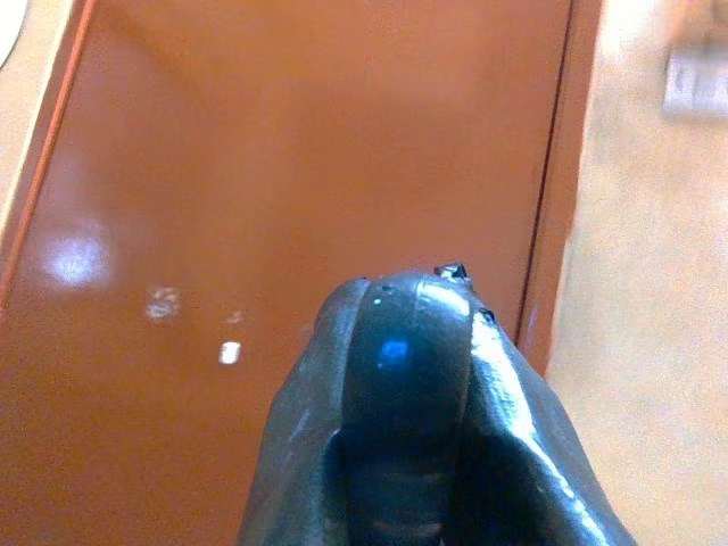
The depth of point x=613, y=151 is 65 cm.
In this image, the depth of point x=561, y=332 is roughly 62 cm.
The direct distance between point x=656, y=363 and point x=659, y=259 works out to 14 cm.
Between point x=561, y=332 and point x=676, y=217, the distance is 22 cm.
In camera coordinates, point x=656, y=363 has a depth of 59 cm.
